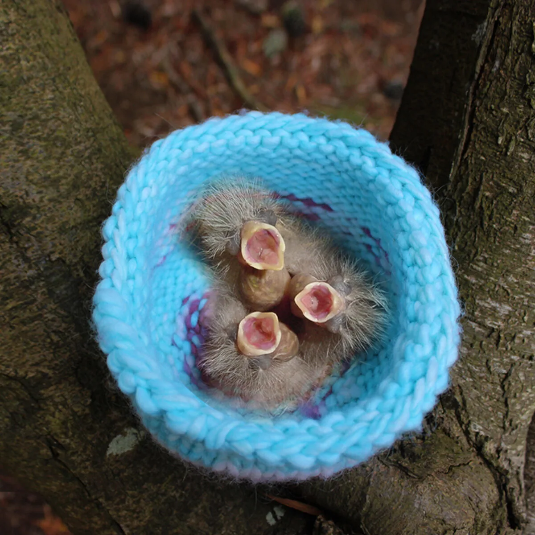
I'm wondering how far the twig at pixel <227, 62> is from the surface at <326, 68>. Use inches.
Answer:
3.7 inches
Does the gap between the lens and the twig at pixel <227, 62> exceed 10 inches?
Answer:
Yes
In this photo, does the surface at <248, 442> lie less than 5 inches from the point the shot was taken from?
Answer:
No
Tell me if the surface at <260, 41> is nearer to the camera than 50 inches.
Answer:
Yes
